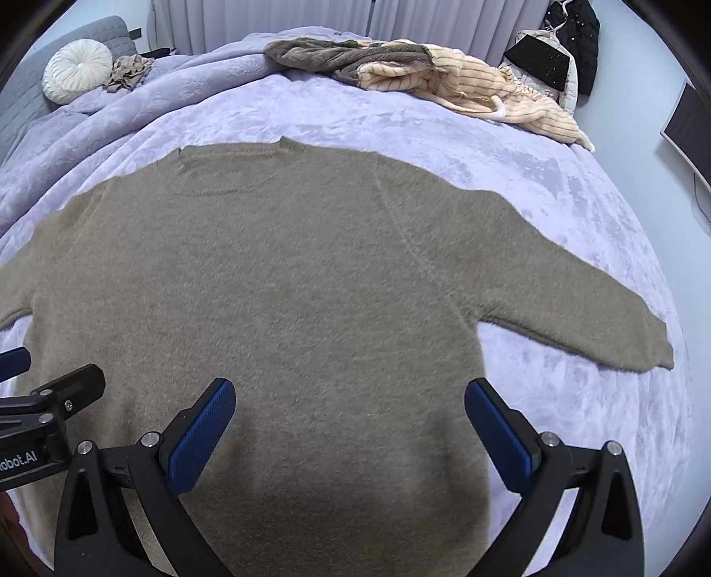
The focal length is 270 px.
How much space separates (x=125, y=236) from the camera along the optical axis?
19.1 centimetres

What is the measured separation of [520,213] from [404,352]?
22.5cm

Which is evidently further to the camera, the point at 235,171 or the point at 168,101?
the point at 168,101

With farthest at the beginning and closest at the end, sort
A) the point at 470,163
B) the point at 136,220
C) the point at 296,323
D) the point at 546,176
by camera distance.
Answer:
the point at 546,176
the point at 470,163
the point at 136,220
the point at 296,323

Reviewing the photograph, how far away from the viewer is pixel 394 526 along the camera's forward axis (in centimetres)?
11.1

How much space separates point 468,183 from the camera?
0.263 m

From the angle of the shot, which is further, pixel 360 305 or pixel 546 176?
pixel 546 176

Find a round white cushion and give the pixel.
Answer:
(77, 71)

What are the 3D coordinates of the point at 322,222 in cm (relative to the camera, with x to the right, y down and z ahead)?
(-2.1, -6.6, 21.2)

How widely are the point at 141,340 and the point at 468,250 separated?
25.9 centimetres

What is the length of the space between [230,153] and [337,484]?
12.55 inches

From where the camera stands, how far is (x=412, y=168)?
25.4 centimetres

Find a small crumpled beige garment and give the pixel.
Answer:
(129, 71)

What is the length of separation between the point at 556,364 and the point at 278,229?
24.8cm

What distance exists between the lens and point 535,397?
0.501 feet

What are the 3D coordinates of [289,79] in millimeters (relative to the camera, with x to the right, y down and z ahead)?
(-123, -471, 420)

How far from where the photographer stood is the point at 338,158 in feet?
0.831

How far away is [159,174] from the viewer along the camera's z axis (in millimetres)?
231

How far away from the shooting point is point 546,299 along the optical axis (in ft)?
0.649
